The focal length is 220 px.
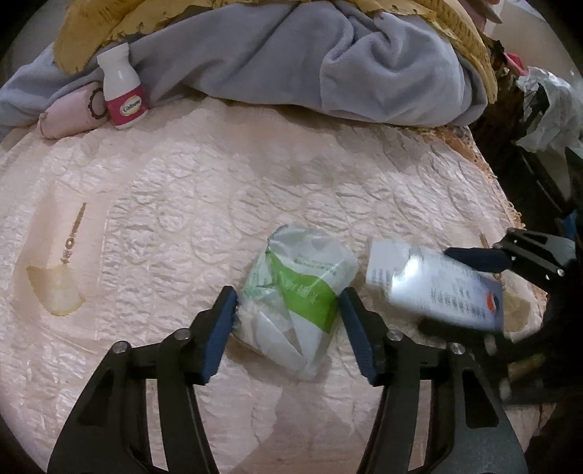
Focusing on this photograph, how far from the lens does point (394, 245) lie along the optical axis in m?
0.128

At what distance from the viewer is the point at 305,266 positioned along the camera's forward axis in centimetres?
11.4

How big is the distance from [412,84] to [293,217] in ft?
0.508

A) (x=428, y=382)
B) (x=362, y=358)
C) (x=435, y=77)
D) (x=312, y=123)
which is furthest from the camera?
(x=312, y=123)

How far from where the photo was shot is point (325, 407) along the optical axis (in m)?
0.094

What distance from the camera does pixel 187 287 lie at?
0.121 meters

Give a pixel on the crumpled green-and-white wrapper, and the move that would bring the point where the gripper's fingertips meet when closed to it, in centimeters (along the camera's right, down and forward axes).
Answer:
[297,297], offset (0.4, -0.6, -2.5)

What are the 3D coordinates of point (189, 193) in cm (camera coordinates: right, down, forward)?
(-7.3, -3.3, 15.2)

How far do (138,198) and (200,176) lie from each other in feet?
0.175

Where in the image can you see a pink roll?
(71, 116)

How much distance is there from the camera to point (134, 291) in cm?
11.3

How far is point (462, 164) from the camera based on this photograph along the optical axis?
200 mm

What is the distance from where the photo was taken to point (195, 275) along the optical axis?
0.411ft

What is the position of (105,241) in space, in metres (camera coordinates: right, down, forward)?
(-0.135, 0.003, 0.125)

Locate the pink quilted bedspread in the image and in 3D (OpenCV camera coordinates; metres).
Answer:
[175,218], at (-0.078, -0.013, 0.141)

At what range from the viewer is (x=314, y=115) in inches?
8.40

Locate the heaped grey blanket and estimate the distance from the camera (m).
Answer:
(328,62), 0.135 m

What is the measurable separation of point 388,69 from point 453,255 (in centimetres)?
15.5

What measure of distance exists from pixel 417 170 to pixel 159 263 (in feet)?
0.779

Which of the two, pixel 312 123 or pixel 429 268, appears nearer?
pixel 429 268

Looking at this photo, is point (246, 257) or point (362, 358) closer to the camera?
point (362, 358)

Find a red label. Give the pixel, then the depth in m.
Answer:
[127,108], 0.177 m
